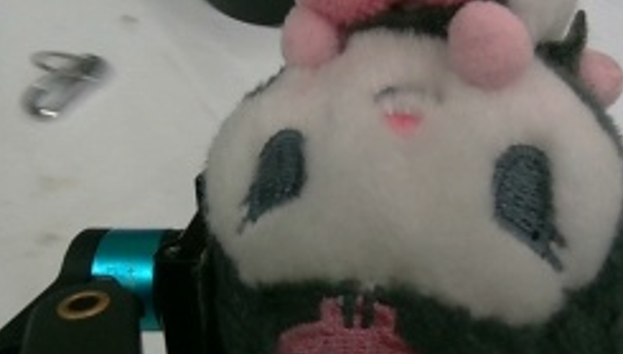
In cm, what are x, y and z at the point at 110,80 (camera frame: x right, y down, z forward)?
(-11.4, -5.5, 32.1)

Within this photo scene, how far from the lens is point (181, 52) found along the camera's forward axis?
325mm

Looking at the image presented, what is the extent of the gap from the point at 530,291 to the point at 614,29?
0.962ft

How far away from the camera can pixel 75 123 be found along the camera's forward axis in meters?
0.31

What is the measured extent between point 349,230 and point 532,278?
19 mm

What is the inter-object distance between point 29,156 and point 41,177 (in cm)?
1.7

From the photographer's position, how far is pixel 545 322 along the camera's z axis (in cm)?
5.5

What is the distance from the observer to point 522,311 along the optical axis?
0.05 m

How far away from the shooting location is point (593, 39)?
0.29m

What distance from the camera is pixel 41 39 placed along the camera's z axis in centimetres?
34.5

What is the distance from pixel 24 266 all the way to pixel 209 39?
0.513 ft

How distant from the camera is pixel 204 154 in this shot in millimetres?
285

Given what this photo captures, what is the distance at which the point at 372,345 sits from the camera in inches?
2.25

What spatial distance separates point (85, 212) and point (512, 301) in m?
0.26

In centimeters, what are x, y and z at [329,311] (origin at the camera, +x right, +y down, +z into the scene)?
(0.2, 1.4, 5.8)

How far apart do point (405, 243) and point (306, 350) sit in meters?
0.02

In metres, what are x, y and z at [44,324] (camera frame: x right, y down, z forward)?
(-0.030, 0.017, 0.064)

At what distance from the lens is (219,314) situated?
75mm
